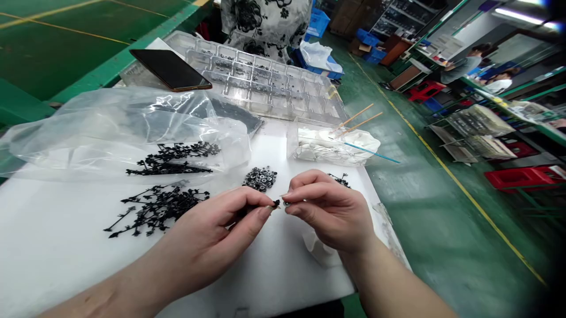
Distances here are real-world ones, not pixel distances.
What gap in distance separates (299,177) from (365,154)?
240 mm

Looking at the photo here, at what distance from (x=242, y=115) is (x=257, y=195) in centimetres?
24.1

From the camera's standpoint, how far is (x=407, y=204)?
5.206ft

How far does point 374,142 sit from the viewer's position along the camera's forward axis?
1.063ft

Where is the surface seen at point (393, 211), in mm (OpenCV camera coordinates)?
(1176, 726, 1432)

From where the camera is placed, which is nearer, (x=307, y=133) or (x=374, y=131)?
(x=307, y=133)

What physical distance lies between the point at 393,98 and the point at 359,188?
4177 millimetres

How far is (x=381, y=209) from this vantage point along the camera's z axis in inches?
12.61

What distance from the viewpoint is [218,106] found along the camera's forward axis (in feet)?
0.902

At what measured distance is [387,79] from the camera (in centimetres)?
328.3

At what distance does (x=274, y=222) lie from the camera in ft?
0.717

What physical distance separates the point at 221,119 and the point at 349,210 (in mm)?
283

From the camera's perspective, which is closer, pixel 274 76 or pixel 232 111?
pixel 232 111

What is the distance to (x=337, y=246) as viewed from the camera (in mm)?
143

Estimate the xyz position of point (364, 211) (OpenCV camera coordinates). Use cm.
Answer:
(8.6, 7.2, 14.1)

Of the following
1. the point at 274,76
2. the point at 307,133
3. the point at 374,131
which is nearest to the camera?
the point at 307,133

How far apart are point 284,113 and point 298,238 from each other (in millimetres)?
366

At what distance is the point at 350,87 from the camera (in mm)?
2575

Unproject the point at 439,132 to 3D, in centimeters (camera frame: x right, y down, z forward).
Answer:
(331.2, -73.9, 285.1)

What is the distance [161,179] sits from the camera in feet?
0.695

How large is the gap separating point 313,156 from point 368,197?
0.183 metres

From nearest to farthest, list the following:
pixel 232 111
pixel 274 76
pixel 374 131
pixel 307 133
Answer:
pixel 232 111, pixel 307 133, pixel 274 76, pixel 374 131
